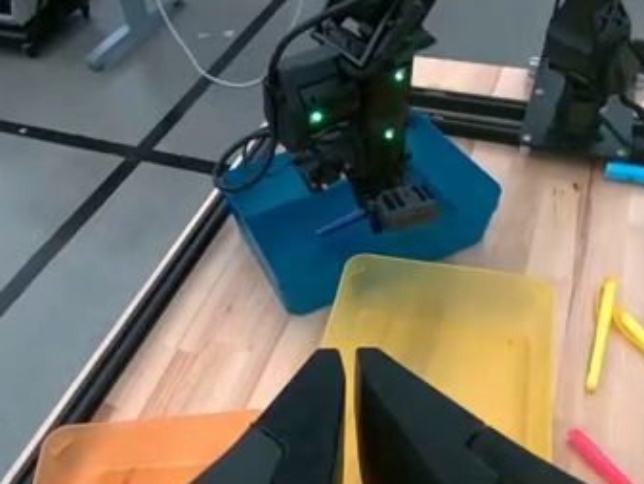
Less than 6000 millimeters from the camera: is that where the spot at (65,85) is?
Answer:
yes
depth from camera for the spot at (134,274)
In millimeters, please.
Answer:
~1890 millimeters
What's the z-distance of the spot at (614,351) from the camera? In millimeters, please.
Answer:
~574 millimeters
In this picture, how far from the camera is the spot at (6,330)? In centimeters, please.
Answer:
~176.5 centimeters
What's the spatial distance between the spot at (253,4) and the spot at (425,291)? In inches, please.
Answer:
~114.0 inches
